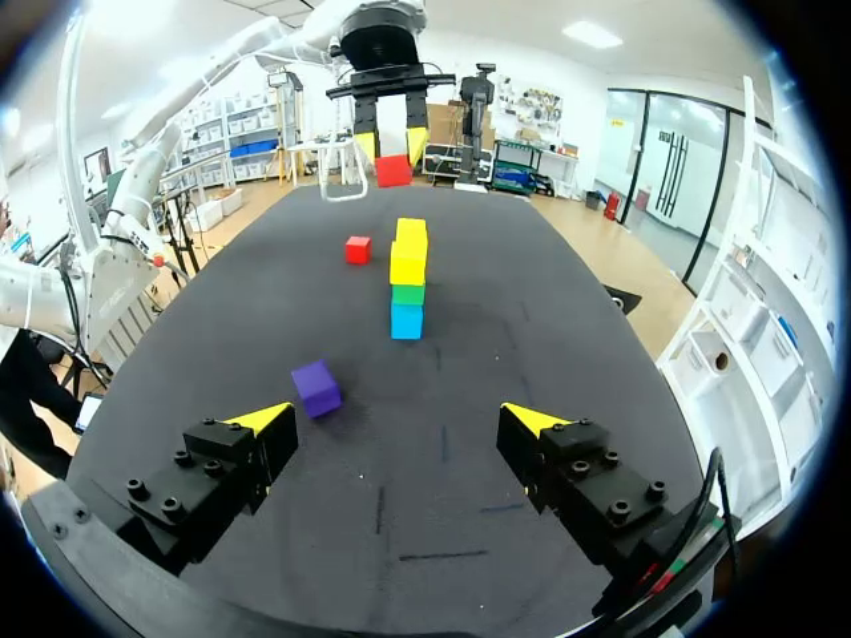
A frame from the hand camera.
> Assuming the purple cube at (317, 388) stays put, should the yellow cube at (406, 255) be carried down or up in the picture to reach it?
Down
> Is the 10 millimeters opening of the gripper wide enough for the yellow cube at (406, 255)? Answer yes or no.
No
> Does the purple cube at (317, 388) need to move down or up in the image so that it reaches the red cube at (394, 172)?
Up
